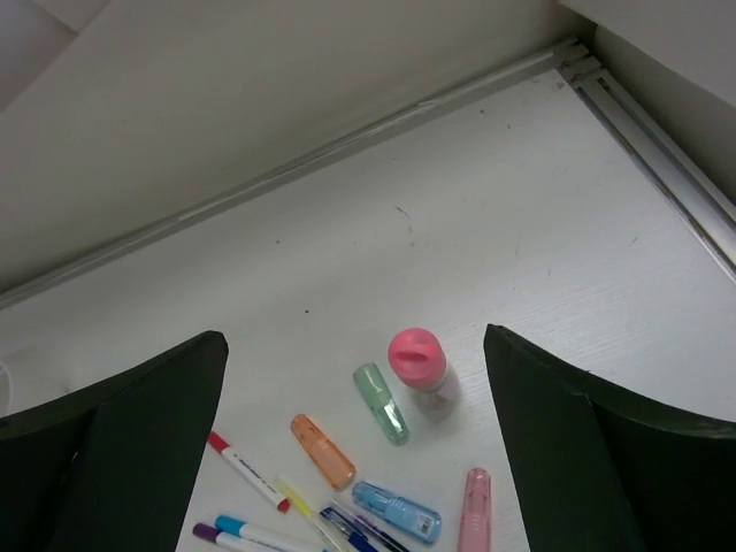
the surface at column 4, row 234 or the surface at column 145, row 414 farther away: The surface at column 4, row 234.
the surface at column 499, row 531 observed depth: 38.8 centimeters.
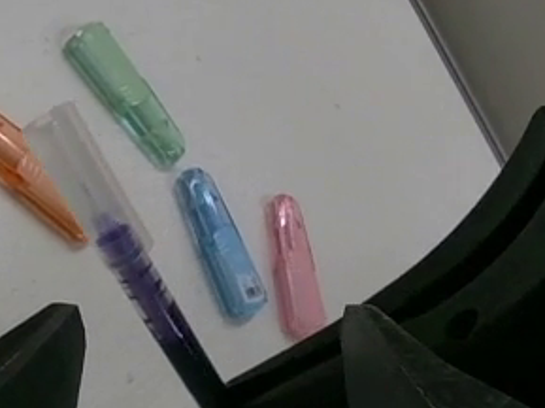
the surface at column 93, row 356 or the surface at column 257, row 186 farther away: The surface at column 257, row 186.
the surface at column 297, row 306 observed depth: 41.7 centimeters.
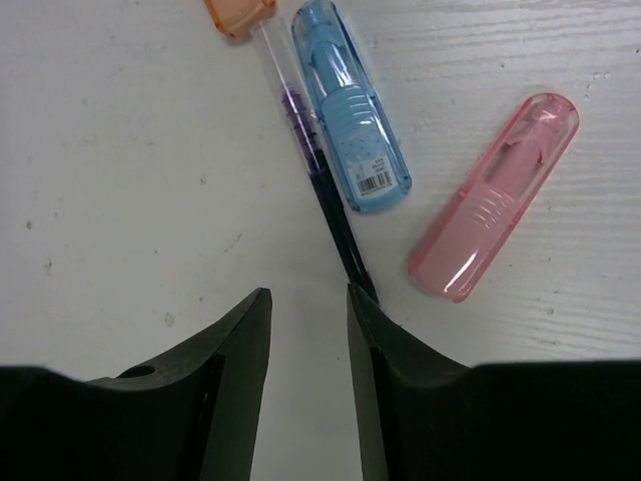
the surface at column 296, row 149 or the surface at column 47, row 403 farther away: The surface at column 296, row 149.
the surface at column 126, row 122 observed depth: 19.9 centimeters.
